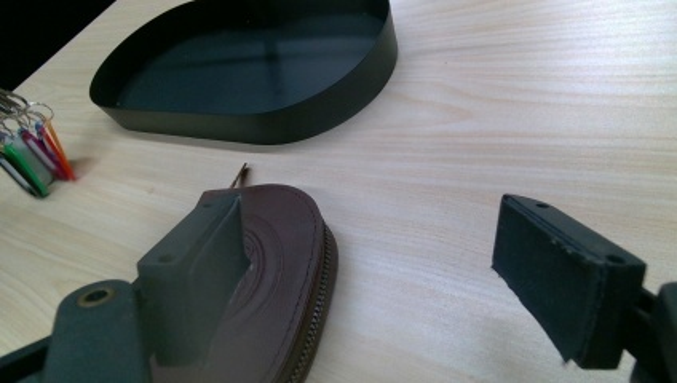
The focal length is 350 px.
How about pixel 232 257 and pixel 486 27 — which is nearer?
pixel 232 257

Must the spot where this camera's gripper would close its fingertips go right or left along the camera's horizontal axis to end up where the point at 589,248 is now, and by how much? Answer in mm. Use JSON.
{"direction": "right", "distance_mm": 40}

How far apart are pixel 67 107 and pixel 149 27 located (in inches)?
5.22

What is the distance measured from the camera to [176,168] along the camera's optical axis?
0.841 feet

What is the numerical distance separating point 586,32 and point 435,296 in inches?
7.19

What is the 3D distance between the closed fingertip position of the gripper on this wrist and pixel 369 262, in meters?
0.060

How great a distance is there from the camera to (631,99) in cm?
16.9

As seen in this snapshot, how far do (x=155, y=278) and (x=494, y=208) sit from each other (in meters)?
0.145

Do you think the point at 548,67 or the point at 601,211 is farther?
the point at 548,67

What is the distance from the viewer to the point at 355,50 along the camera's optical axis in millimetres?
261

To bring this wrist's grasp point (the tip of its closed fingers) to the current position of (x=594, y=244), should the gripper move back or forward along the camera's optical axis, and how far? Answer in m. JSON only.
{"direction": "back", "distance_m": 0.045}

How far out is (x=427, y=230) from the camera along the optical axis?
166 millimetres

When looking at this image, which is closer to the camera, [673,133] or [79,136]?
[673,133]

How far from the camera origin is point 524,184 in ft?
0.535

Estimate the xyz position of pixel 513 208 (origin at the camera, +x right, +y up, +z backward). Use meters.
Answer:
(0.044, -0.004, -0.087)

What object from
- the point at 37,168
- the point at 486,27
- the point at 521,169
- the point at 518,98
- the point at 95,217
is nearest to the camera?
the point at 521,169

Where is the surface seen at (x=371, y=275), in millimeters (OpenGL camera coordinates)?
(16, -39, -162)

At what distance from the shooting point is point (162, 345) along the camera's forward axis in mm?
68

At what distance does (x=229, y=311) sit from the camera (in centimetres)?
14.4

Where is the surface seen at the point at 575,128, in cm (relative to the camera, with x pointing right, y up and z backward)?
(11.8, 3.2, -17.0)

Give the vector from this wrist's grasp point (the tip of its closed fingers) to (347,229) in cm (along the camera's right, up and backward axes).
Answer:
(-0.4, -1.1, -6.8)

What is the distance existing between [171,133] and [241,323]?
19.7 cm

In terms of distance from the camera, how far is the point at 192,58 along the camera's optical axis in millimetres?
348

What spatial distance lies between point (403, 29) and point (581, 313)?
24.6cm

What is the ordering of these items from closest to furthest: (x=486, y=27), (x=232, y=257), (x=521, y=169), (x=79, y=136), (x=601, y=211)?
(x=232, y=257) < (x=601, y=211) < (x=521, y=169) < (x=486, y=27) < (x=79, y=136)

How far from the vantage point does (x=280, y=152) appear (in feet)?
0.752

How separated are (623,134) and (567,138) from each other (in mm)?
22
